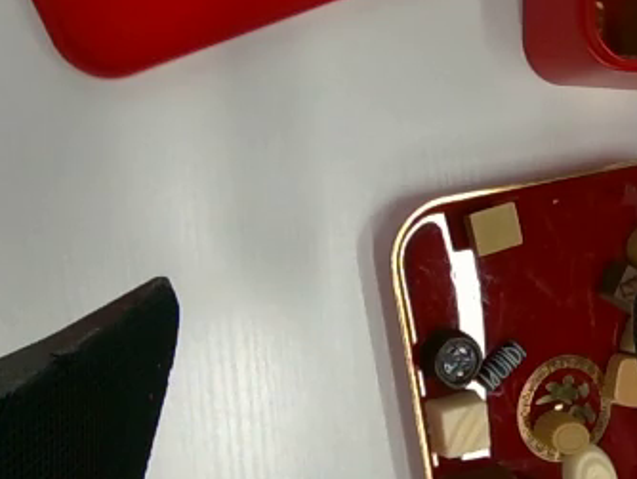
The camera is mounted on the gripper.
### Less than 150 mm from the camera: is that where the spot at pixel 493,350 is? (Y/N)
N

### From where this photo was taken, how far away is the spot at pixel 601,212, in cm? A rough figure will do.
37

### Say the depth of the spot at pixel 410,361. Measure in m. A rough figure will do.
0.34

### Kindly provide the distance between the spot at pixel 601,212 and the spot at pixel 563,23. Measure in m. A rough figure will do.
0.10

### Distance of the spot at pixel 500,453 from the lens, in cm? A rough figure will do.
36

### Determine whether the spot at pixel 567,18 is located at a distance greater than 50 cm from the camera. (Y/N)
N

